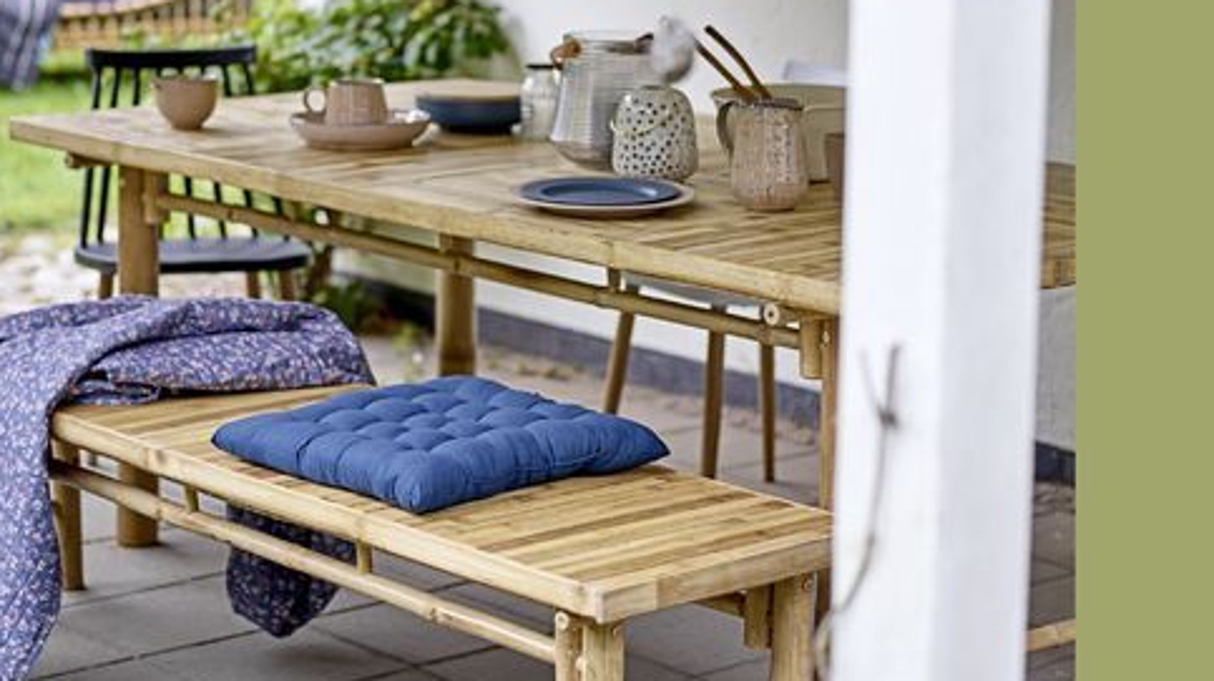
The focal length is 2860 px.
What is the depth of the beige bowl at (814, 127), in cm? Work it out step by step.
Opposite edges: (714, 127), (846, 127)
True size ≈ 23.4 cm
Apparent size = 846 − 714 = 132 px
Depth = focal length × true size ÷ apparent size = 2860 × 23.4 ÷ 132 = 507.0 cm
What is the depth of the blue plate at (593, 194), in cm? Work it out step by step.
Opposite edges: (516, 196), (693, 196)
True size ≈ 29.7 cm
Apparent size = 693 − 516 = 177 px
Depth = focal length × true size ÷ apparent size = 2860 × 29.7 ÷ 177 = 479.9 cm
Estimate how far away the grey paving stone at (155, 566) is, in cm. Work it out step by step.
Opposite edges: (81, 561), (225, 551)
True size ≈ 28.7 cm
Apparent size = √((225 − 81)² + (561 − 551)²) = 144 px
Depth = focal length × true size ÷ apparent size = 2860 × 28.7 ÷ 144 = 570.0 cm
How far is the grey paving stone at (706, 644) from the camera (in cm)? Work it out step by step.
Opposite edges: (627, 645), (763, 636)
True size ≈ 24.7 cm
Apparent size = √((763 − 627)² + (645 − 636)²) = 136 px
Depth = focal length × true size ÷ apparent size = 2860 × 24.7 ÷ 136 = 519.4 cm
